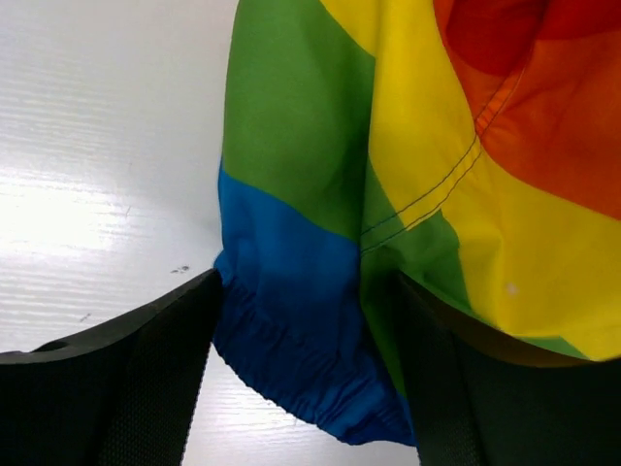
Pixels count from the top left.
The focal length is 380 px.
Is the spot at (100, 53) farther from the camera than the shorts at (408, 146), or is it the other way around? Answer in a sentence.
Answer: For the spot at (100, 53) versus the shorts at (408, 146), the deeper object is the spot at (100, 53).
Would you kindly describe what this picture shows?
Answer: A piece of fabric in red, orange, yellow, green and blue, possibly a garment, lies on a pale surface with two dark gripper fingers at the bottom of the view.
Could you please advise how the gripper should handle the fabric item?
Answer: Gently pinch a fold of the cloth and lift it slowly so it doesn't snag or slip.
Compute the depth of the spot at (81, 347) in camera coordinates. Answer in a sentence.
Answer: The camera is separated from the spot at (81, 347) by 8.0 centimetres.
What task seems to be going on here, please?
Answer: The gripper seems to be picking up or arranging a piece of colourful fabric, perhaps to fold it.
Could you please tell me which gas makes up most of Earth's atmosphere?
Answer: Nitrogen makes up most of Earth's atmosphere, at about 78 percent.
